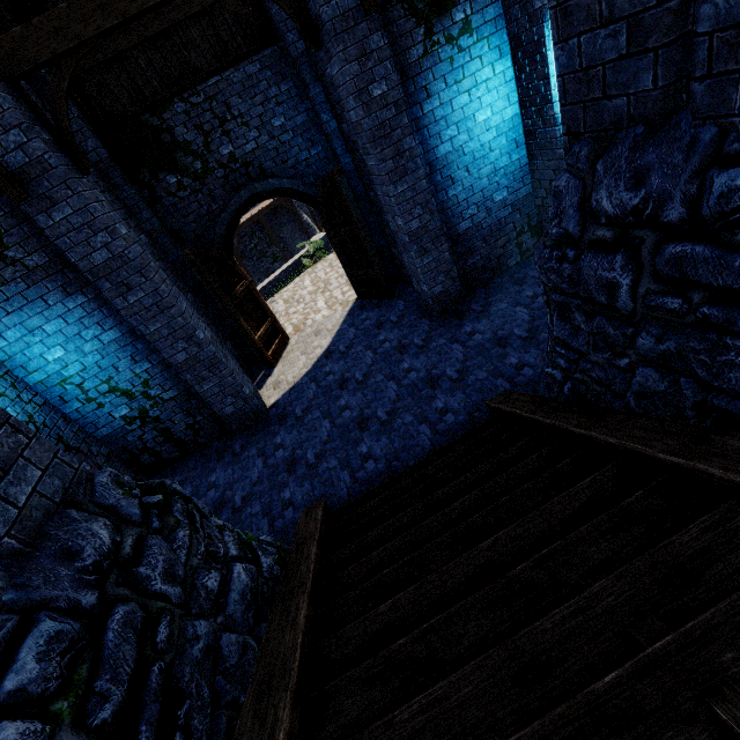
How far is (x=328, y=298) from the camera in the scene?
40.2 feet

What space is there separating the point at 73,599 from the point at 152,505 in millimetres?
992

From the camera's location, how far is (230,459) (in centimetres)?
767

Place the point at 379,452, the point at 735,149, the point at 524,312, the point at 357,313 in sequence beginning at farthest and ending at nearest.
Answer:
the point at 357,313 > the point at 524,312 > the point at 379,452 > the point at 735,149

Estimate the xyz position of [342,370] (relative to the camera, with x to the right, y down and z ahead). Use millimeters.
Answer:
(-623, 13, 8484)

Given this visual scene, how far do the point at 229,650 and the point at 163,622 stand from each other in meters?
0.59

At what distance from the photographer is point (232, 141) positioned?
849cm

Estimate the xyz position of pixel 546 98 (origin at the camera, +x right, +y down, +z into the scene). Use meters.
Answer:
(3.06, -4.71, 6.42)

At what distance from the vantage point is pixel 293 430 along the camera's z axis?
7.53m

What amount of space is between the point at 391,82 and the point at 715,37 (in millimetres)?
5539

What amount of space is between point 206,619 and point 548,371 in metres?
3.78

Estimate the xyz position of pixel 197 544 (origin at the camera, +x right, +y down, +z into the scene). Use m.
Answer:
(-1.42, 1.43, 3.03)

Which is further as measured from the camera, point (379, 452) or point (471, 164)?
point (471, 164)

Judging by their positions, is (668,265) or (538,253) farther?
(538,253)

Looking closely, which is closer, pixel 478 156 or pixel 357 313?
pixel 478 156

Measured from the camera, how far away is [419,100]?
661 cm

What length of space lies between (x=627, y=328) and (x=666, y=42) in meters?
1.65

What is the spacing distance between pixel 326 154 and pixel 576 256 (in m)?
8.22

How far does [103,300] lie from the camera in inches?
257

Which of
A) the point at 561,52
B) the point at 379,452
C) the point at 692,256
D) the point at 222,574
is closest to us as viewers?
the point at 692,256

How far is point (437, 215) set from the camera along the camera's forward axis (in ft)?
24.2

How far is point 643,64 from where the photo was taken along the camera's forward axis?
2.08 m

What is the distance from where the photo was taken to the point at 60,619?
1929 millimetres
